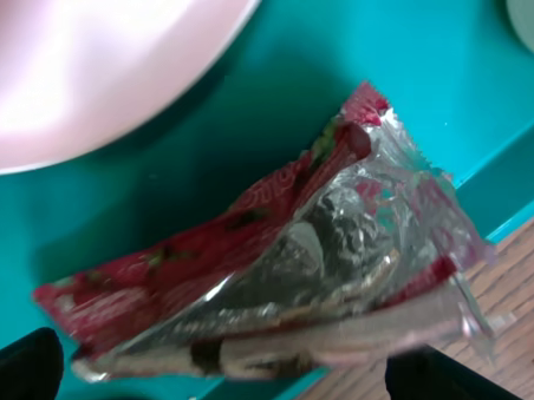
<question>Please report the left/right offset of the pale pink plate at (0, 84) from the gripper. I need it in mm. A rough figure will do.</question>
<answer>left by 64</answer>
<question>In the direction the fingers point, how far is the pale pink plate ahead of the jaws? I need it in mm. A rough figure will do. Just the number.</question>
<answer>45</answer>
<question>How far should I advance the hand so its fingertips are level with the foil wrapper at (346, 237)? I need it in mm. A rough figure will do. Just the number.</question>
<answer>8</answer>
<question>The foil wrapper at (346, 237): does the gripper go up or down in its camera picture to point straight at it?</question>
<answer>up</answer>
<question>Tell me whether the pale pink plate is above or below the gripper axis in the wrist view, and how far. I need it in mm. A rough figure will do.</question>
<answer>up by 57</answer>
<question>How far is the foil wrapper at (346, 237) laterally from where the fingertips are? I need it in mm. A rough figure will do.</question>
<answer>right by 29</answer>
